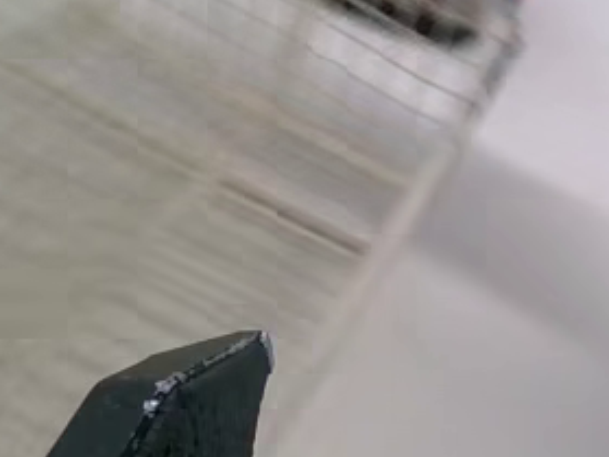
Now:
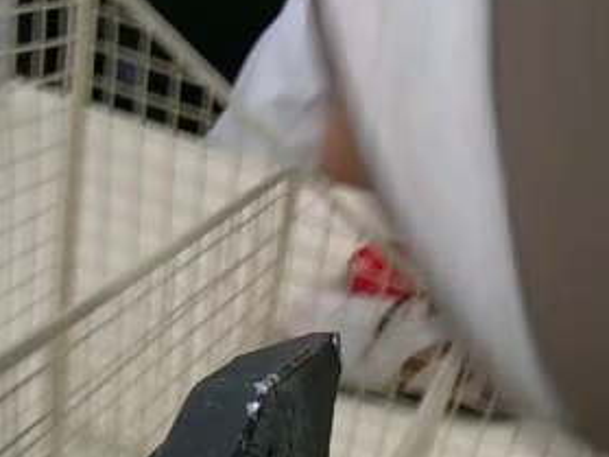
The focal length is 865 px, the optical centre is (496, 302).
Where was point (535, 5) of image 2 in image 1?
out of view
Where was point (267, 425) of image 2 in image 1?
on the gripper
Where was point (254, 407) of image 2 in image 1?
on the gripper
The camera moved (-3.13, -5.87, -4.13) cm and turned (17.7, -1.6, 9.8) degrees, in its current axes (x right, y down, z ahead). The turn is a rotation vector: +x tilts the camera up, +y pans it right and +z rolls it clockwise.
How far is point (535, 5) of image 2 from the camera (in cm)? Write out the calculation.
In image 1: out of view, so can't triangulate
Depth ≈ 8.2 cm
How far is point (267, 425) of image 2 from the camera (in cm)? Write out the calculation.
In image 1: it moves with the camera, so can't triangulate
Depth ≈ 7.4 cm
